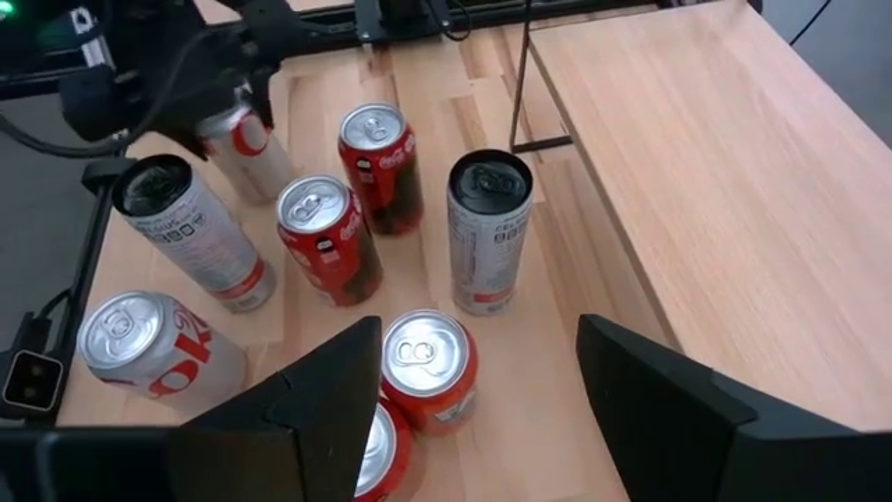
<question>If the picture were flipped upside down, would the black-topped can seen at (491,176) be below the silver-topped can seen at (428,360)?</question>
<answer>yes</answer>
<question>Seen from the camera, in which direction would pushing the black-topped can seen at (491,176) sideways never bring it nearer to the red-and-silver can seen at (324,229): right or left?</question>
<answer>right</answer>
